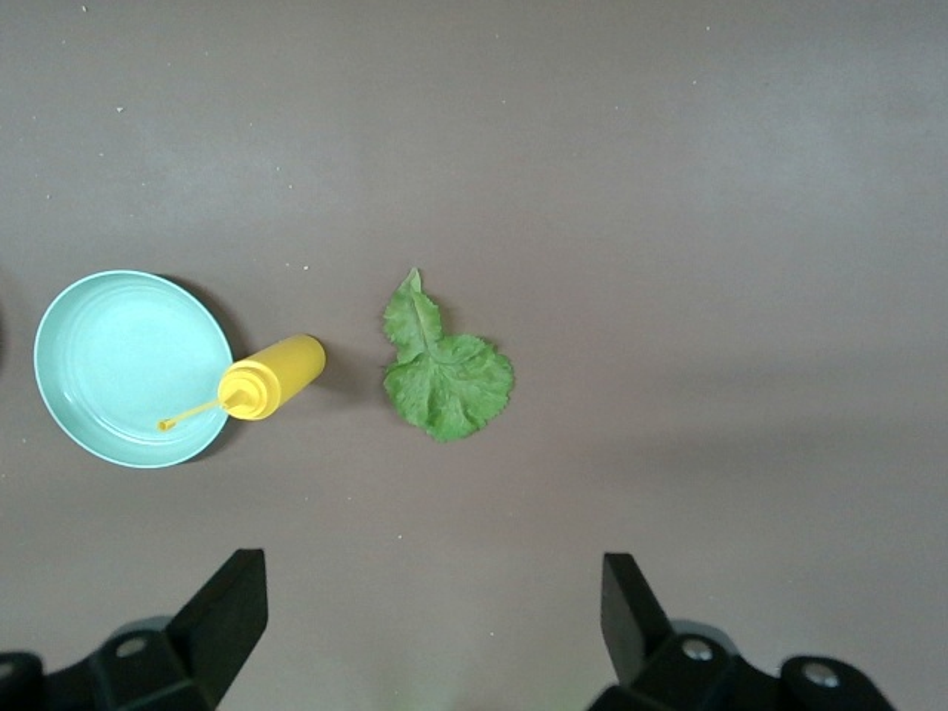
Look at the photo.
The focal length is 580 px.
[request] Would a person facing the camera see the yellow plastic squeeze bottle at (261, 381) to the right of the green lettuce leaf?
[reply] Yes
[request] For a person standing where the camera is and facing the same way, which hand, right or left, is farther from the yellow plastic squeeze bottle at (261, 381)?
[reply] Right
